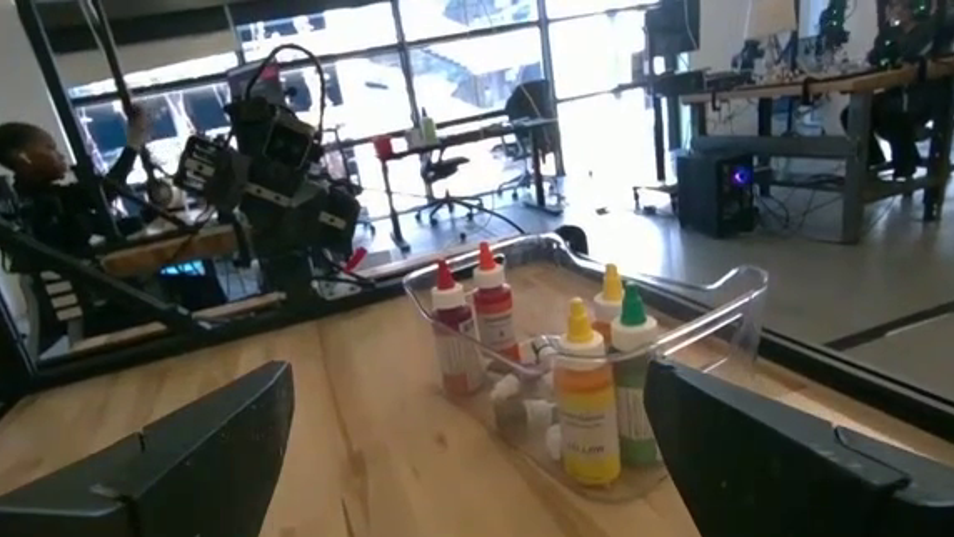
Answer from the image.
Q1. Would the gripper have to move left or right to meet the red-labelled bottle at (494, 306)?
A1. right

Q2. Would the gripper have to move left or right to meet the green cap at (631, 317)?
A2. right

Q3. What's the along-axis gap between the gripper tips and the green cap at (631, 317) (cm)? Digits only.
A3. 21.4

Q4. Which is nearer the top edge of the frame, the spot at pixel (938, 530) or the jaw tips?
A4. The jaw tips.

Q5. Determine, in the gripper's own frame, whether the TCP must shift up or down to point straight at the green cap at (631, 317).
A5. down

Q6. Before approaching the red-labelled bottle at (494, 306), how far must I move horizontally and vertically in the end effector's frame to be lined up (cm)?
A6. 4.5 right, then 12.0 down

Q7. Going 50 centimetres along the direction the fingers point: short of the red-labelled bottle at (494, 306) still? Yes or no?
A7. No.

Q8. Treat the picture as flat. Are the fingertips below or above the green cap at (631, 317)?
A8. Below.

